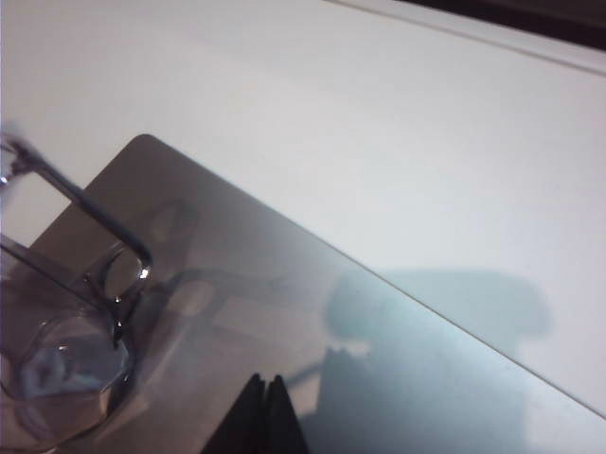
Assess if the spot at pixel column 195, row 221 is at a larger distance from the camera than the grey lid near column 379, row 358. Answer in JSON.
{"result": true}
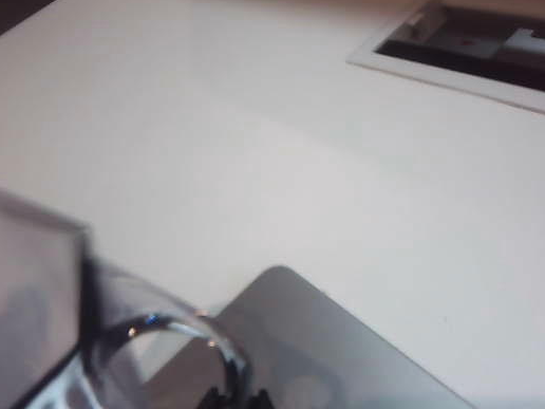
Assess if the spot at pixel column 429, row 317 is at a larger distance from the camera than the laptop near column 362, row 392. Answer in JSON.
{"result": true}
